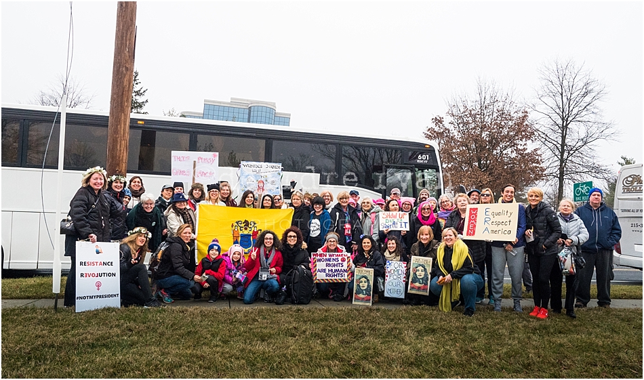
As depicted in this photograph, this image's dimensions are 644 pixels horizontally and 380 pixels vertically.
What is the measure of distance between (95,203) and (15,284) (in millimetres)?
3299

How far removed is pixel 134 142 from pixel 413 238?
21.8 ft

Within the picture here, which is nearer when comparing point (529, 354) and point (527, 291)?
point (529, 354)

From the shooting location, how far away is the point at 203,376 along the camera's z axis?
3.96 metres

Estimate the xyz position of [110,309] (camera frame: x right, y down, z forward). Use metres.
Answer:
(-2.82, 1.60, 6.14)

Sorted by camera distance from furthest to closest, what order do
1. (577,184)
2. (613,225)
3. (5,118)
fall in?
(577,184), (5,118), (613,225)

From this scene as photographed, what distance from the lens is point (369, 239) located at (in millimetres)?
7863

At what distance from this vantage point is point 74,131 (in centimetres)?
1027

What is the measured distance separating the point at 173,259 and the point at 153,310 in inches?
41.6

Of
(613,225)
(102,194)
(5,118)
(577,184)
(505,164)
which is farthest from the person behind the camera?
(505,164)

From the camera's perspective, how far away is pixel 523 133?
85.9ft

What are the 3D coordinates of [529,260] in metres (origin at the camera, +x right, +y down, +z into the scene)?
(3.16, 1.08, 7.02)

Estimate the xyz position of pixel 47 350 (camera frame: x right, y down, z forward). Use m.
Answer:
(-2.65, 1.55, 4.43)

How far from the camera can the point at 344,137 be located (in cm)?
1193

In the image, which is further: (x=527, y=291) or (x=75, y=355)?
(x=527, y=291)

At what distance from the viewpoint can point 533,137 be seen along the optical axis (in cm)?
2611

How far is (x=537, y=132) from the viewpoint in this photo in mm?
26016

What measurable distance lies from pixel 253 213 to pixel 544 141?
22.2 m

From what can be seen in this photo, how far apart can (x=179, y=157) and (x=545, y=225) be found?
23.7 ft

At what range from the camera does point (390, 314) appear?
6.51m

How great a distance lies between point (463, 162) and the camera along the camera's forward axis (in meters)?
26.7

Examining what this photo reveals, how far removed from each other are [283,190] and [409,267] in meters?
4.58

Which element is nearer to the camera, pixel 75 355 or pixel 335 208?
pixel 75 355
